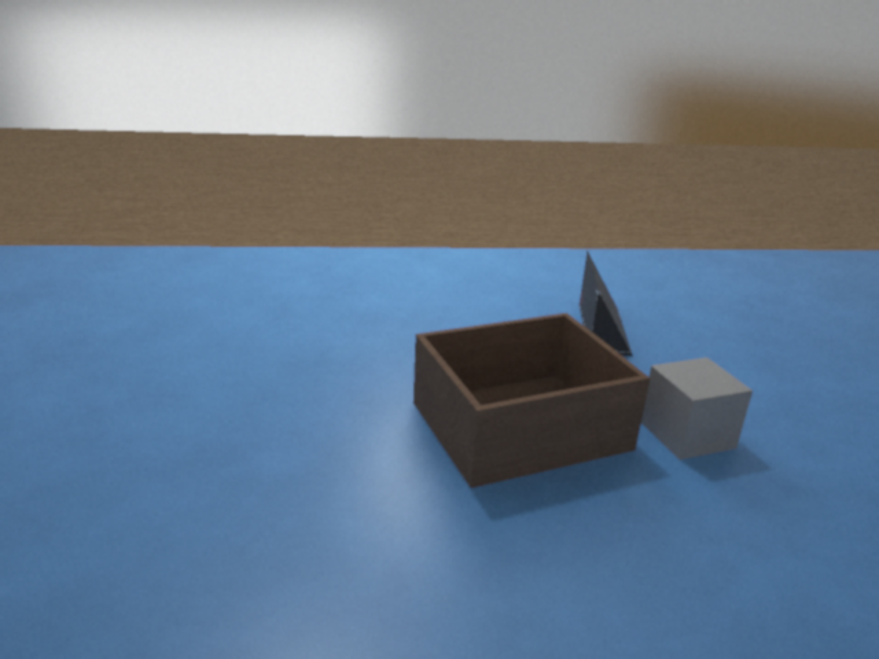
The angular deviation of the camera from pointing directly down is 63 degrees.
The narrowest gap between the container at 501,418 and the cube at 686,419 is 2.8 centimetres.
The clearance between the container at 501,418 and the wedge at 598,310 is 6.7 centimetres.
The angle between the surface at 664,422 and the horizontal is 90 degrees.
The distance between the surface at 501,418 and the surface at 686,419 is 16.1 centimetres.
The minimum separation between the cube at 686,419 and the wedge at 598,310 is 10.9 centimetres.
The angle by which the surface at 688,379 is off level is 0 degrees.
